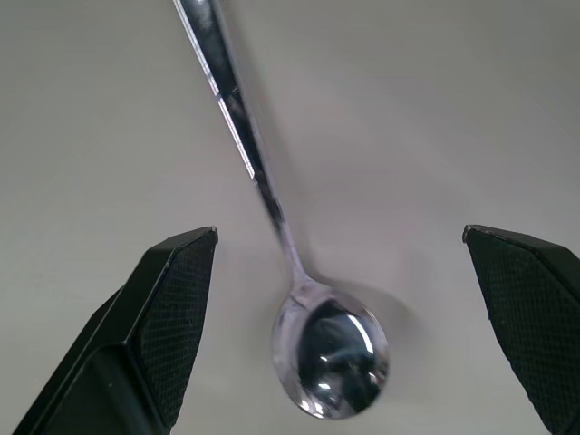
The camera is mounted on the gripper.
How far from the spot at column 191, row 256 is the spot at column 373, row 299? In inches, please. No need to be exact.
3 in
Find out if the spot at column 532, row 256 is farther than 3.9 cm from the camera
yes
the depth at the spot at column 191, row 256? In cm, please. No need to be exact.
8 cm
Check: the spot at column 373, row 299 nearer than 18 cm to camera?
yes
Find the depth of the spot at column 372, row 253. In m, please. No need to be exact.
0.14 m
